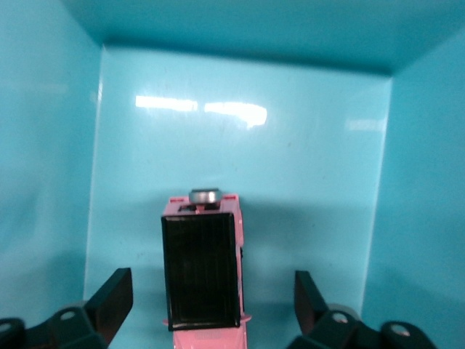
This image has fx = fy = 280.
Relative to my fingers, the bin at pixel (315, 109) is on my right.
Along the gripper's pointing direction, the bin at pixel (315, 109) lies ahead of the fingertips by 6 centimeters.
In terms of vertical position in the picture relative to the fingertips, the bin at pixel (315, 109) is further up.
